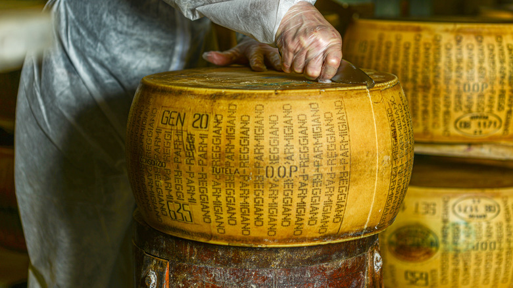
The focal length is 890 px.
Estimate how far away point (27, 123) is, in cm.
149.7
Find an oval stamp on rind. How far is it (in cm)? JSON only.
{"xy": [413, 242], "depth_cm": 171.2}
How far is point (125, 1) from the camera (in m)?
1.48
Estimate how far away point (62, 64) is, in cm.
148.5
